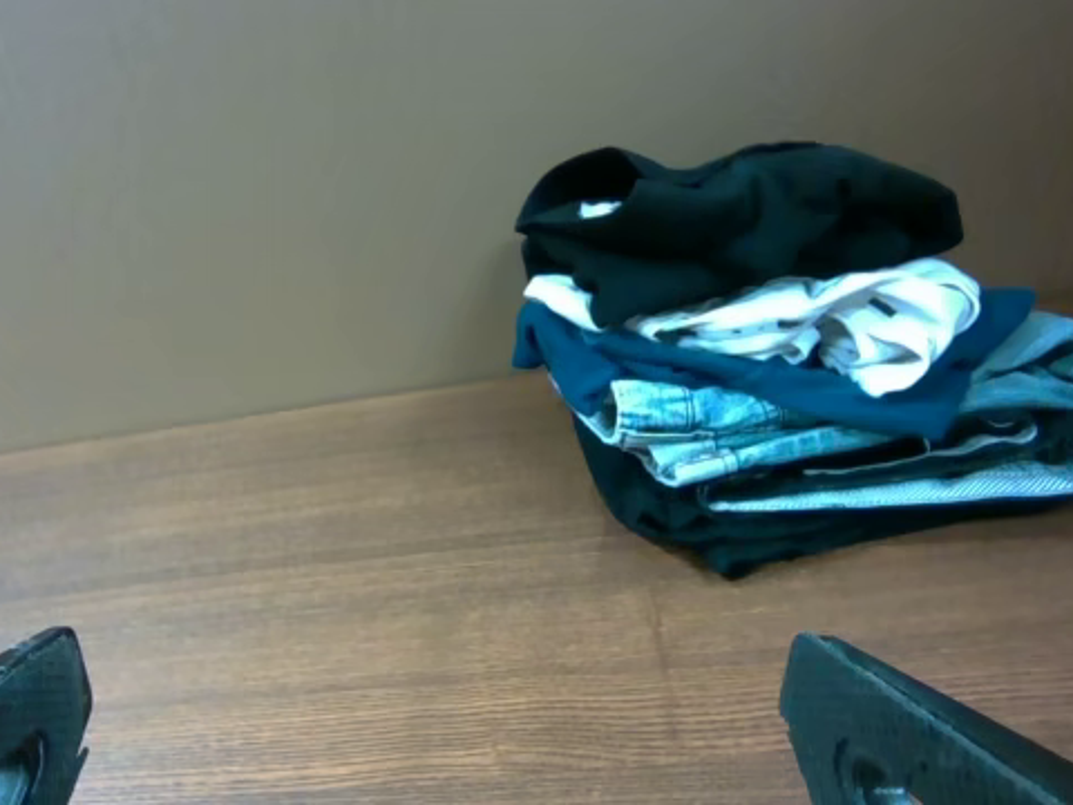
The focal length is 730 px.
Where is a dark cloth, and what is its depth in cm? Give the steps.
Location: (799, 209)
Endpoints: (525, 254), (914, 172)
Apparent size = √((914 − 525)² + (254 − 172)²) = 398 px
Actual size ≈ 22.0 cm
Distance from the camera = focal length × actual size ÷ apparent size = 730 × 22.0 ÷ 398 = 40.4 cm
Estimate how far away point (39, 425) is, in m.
0.666
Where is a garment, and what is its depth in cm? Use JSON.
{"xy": [884, 320], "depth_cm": 36.6}
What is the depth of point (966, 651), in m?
0.302
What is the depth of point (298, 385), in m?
0.643
